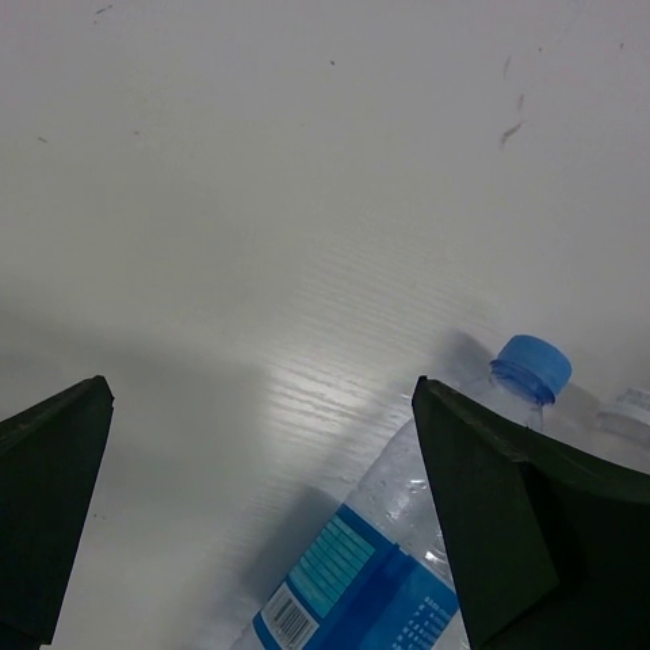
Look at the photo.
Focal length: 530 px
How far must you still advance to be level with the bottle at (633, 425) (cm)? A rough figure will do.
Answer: 5
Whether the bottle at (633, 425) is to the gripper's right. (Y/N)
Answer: Y
